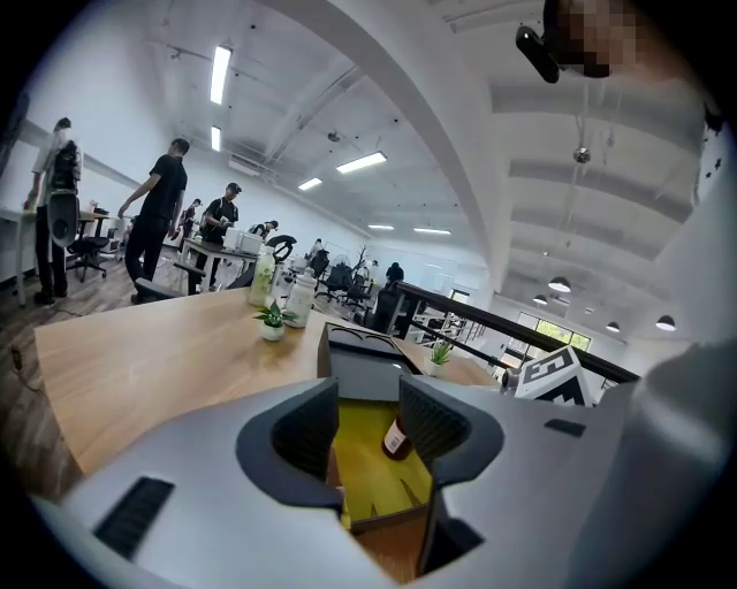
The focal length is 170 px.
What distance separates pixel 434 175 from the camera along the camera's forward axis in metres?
3.230

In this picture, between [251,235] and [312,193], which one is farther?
[312,193]

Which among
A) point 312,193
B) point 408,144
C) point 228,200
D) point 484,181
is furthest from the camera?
point 312,193

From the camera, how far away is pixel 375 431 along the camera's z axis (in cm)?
23.7

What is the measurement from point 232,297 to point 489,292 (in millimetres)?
6069

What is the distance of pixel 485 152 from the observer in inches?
58.37

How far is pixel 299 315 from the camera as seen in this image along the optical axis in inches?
20.43

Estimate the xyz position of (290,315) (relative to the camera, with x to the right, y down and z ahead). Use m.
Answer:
(-0.204, 0.055, 0.431)

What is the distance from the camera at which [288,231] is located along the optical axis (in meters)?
5.159

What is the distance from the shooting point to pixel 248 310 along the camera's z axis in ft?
1.669

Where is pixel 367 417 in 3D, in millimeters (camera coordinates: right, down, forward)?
(-1, 212, 264)

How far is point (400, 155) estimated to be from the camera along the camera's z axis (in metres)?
3.006

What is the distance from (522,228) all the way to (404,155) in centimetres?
358.1

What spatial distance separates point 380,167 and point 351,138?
99.2cm

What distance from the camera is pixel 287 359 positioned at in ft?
1.172

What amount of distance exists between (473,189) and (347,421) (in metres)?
2.083

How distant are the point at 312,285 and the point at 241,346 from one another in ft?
0.916

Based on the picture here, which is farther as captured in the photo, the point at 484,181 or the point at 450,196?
the point at 450,196

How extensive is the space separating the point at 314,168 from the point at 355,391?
230.38 inches

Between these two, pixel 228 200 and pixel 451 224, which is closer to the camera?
pixel 228 200

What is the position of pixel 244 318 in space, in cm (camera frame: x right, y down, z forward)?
(-36.6, 6.9, 44.9)

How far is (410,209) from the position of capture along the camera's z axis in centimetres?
529.3

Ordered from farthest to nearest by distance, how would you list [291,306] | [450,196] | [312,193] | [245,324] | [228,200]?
1. [312,193]
2. [450,196]
3. [228,200]
4. [291,306]
5. [245,324]
